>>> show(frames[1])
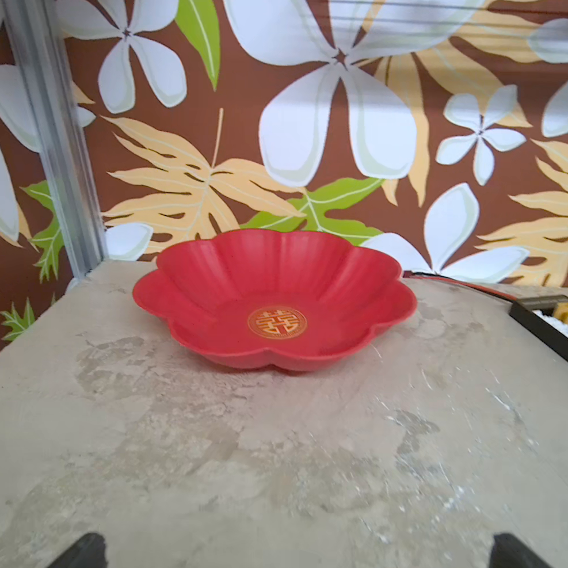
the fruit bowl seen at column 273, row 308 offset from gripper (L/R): left 22 mm
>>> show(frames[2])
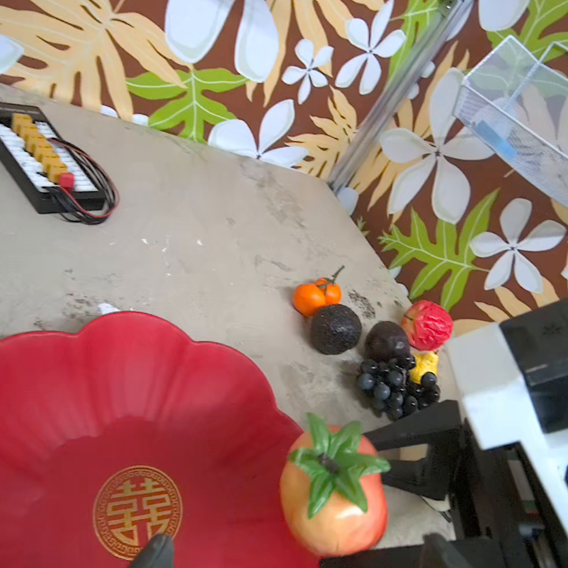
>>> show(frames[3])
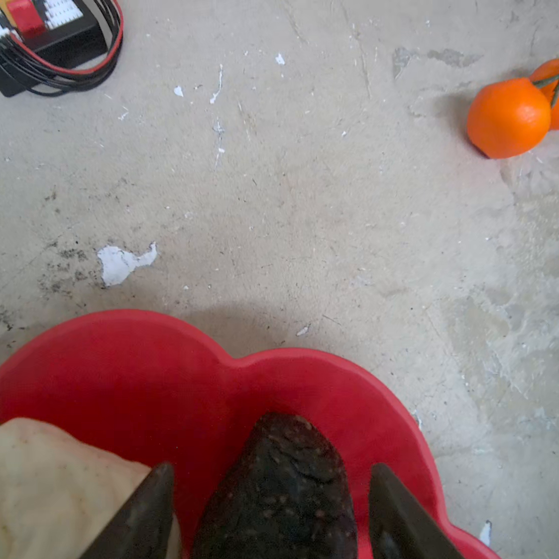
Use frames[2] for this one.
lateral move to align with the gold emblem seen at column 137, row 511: left 109 mm
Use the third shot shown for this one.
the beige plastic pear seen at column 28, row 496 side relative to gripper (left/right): left
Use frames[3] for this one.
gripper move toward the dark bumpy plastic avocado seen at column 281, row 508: right 4 mm, down 14 mm, forward 3 mm
